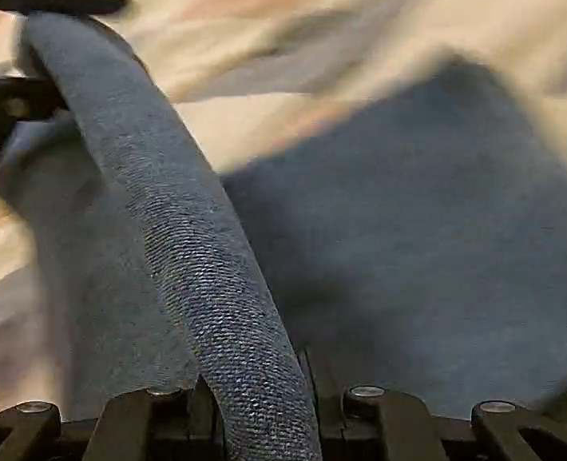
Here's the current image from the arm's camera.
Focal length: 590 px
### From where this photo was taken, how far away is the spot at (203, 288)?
About 4.3 in from the camera.

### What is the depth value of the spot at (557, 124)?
It's 11.5 in away.

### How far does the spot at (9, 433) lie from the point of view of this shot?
About 3.1 in.

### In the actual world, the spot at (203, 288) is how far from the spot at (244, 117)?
About 11.7 in, straight-line.

